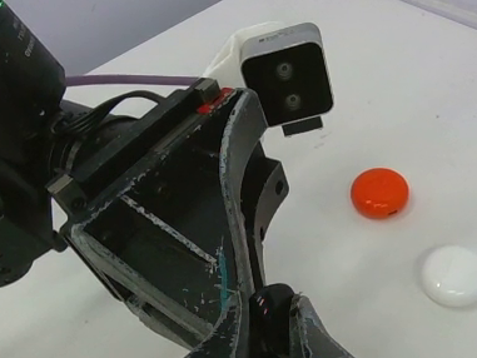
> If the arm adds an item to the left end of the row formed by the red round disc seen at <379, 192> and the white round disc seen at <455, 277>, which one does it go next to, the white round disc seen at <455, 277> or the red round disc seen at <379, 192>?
the red round disc
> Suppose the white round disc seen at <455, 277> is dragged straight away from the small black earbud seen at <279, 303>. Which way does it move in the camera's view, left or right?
right
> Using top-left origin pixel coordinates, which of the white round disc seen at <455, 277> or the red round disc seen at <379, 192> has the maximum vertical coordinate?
the white round disc
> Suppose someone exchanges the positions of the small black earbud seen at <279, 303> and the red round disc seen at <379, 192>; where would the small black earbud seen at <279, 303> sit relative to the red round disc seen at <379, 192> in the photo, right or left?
right
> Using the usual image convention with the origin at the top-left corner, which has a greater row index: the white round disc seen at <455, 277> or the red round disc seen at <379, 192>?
the white round disc
